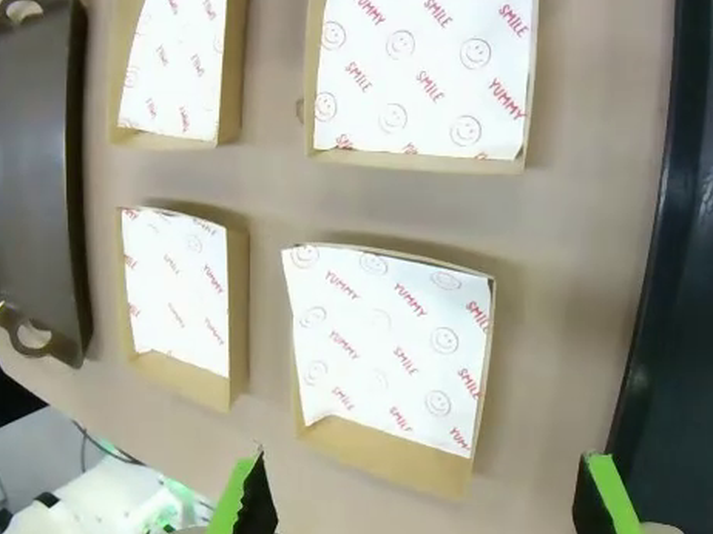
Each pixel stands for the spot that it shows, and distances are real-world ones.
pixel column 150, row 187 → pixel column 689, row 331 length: 408 mm
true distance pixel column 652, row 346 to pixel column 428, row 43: 209 mm
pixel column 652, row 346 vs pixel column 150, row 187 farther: pixel column 150, row 187
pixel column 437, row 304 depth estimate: 333 mm
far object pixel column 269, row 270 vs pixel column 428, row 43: pixel column 269, row 270
